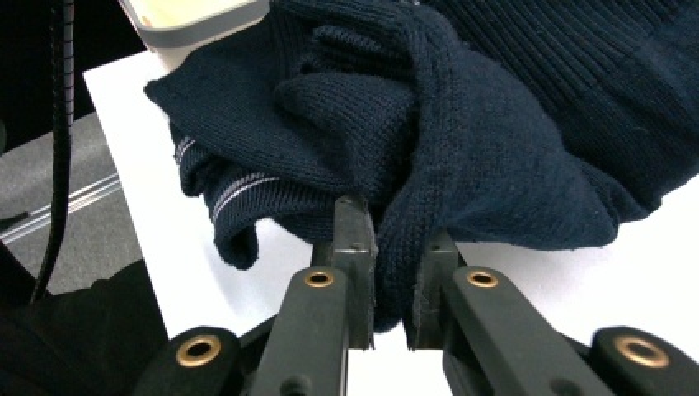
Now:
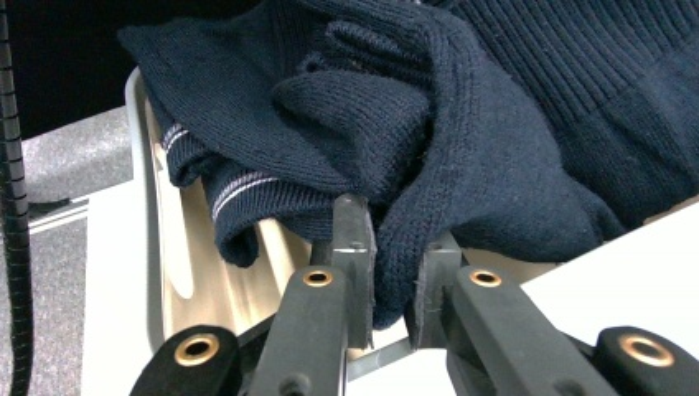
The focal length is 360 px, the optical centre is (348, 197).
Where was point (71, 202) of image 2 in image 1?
[30, 214]
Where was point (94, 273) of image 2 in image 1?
[98, 101]
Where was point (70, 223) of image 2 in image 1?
[32, 234]
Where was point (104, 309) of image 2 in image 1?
[109, 111]
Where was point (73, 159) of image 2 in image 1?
[24, 181]
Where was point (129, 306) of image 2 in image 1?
[123, 107]
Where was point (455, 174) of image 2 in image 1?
moved
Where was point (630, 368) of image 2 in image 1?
on the gripper
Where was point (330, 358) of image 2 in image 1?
on the gripper
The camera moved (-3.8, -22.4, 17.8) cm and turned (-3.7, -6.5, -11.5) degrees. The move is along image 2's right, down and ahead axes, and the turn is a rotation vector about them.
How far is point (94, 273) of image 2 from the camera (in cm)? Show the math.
Same point in image 1: (98, 101)
Lens distortion: small
Corrected for the turn = (98, 101) rotated by (3.7, 6.5, 11.5) degrees = (174, 41)
Parallax in y = 41 - 273 = -232 px
Pixels from centre = 41 - 197 = -156 px
Depth = (focal length * move down - pixels from centre * move ahead) / parallax = (360 * (-22.4) - (-156) * 17.8) / (-232) = (-8064 - (-2776.8)) / (-232) = -5287.2 / (-232) = 22.8 cm
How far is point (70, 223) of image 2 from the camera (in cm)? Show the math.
Same point in image 1: (32, 234)
Lens distortion: small
Corrected for the turn = (32, 234) rotated by (3.7, 6.5, 11.5) degrees = (99, 154)
Parallax in y = 154 - 223 = -69 px
Pixels from centre = 154 - 197 = -43 px
Depth = (focal length * move down - pixels from centre * move ahead) / parallax = (360 * (-22.4) - (-43) * 17.8) / (-69) = (-8064 - (-765.4)) / (-69) = -7298.6 / (-69) = 105.8 cm
